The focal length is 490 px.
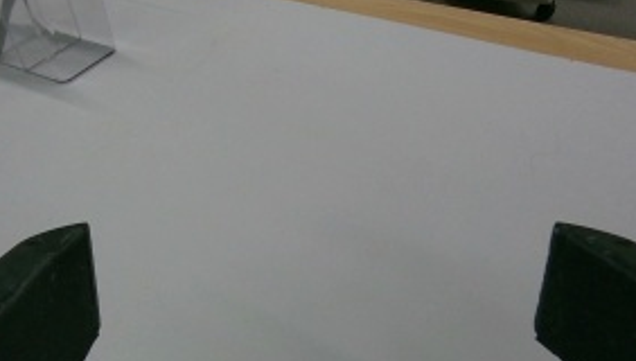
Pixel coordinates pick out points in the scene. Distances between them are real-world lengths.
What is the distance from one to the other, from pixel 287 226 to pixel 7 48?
0.885 feet

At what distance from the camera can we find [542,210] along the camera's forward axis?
0.264 m

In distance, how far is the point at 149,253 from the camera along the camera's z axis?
23.5 cm

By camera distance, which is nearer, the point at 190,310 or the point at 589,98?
the point at 190,310

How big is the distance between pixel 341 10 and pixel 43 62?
0.272 metres

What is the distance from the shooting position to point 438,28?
455mm

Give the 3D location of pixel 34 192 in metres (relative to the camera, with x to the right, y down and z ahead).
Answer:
(-0.162, 0.007, 0.265)

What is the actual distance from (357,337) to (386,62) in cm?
22.9

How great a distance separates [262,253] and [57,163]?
146 millimetres

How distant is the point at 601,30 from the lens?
5.593 ft

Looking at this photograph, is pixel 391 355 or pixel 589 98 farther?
pixel 589 98

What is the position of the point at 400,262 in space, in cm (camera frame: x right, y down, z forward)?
(3.8, 3.9, 23.5)

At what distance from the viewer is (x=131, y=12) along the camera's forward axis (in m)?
0.437

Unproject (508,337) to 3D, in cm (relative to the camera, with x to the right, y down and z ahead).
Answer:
(7.9, 6.6, 20.8)

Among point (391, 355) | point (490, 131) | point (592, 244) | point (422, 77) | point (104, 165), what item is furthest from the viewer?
point (422, 77)

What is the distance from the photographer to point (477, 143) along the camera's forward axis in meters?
0.304

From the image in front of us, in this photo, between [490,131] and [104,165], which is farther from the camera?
[490,131]

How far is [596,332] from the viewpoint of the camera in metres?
0.090

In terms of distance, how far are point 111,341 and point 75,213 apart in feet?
0.286

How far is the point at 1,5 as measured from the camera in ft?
1.058

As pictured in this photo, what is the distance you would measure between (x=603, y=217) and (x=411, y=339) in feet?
0.420

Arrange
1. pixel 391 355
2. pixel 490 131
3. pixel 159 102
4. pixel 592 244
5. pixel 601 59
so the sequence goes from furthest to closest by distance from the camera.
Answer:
pixel 601 59 > pixel 159 102 > pixel 490 131 > pixel 391 355 > pixel 592 244

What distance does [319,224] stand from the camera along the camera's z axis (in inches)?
9.94
